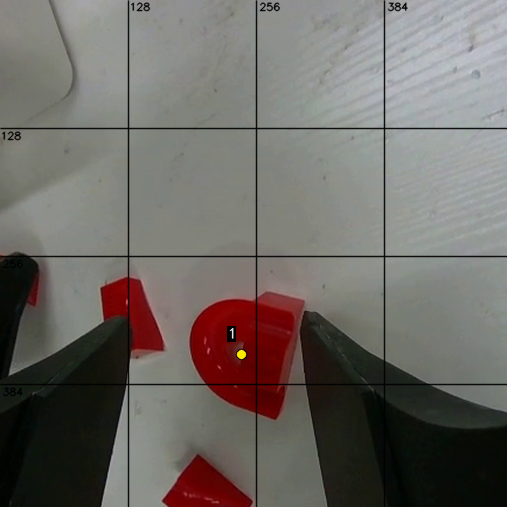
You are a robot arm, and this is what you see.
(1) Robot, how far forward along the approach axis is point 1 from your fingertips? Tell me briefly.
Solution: 1.1 cm from the fingertips.
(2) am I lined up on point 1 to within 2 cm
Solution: No.
